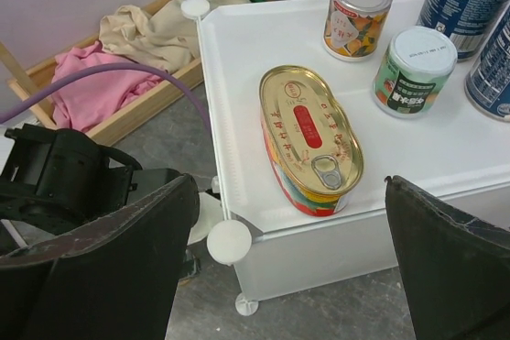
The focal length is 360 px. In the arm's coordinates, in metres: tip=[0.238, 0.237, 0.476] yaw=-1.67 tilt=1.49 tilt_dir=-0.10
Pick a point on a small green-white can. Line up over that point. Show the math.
Small green-white can: at (419, 60)
Going straight down, the gripper lands at: (276, 335)
Gap right in the picture ≈ 0.124 m
Gap up in the picture ≈ 0.183 m
Picture right, in the arm's axes = (cos(yaw), sin(yaw)) = (cos(-1.67), sin(-1.67)) = (-0.099, -0.995)
Picture up, in the arm's axes = (-sin(yaw), cos(yaw)) = (0.995, -0.099)
Move = gap right × picture right + gap up × picture up = 0.124 × (-0.099, -0.995) + 0.183 × (0.995, -0.099) = (0.170, -0.141) m
Target = tip + move = (0.238, 0.237) + (0.170, -0.141) = (0.408, 0.096) m
Distance to move = √(0.170² + (-0.141)²) = 0.221 m
Lined up to begin with (within 0.02 m)? 0.221 ≥ 0.02, so no
